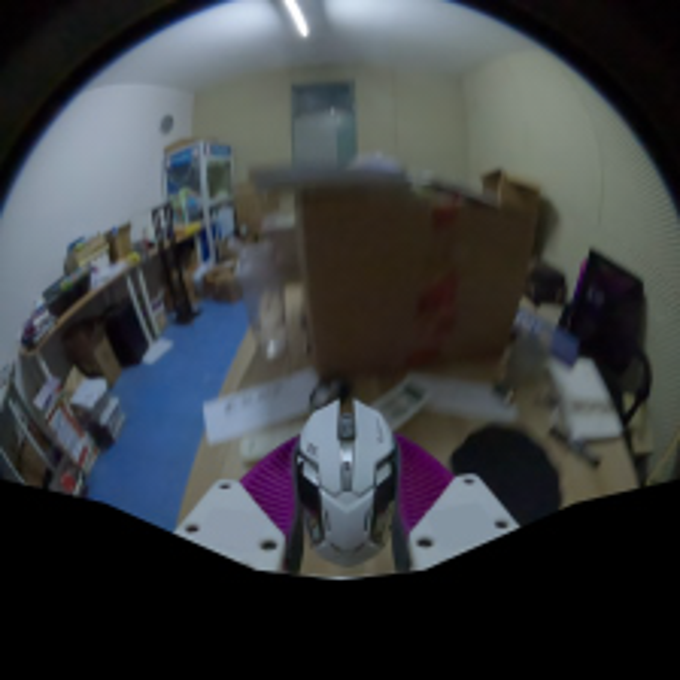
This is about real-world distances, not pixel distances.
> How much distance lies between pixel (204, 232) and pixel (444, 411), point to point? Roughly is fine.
approx 3.08 m
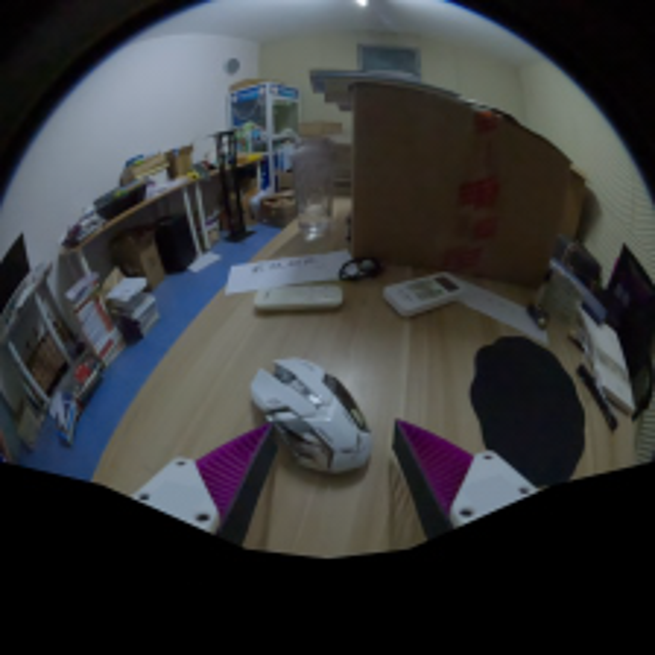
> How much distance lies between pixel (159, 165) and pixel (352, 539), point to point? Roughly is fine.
approx 2.51 m
